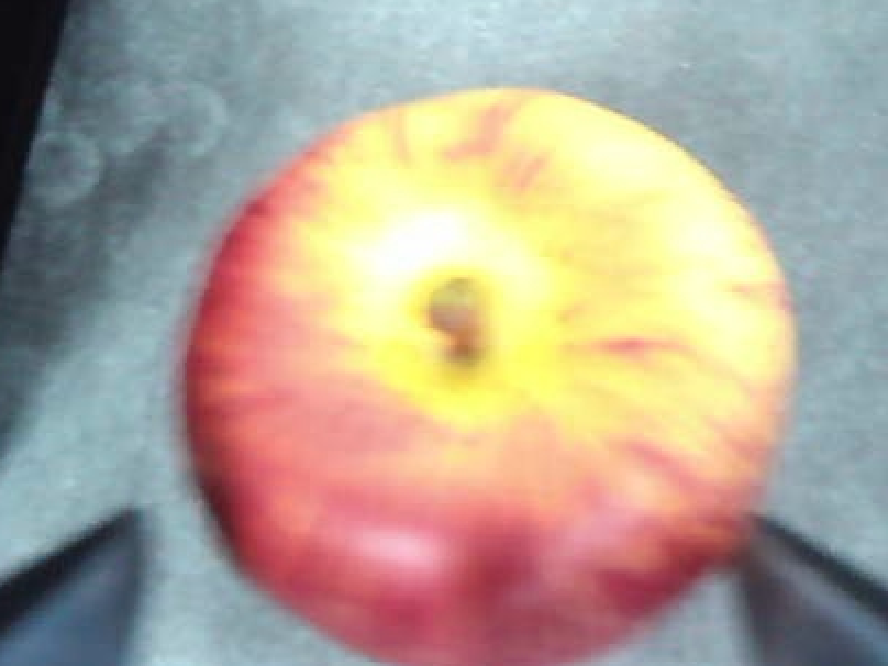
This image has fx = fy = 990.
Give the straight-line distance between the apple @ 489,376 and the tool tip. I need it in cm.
Roughly 3.7 cm.
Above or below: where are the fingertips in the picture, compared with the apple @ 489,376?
Below.
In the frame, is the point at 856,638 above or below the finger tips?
Below.
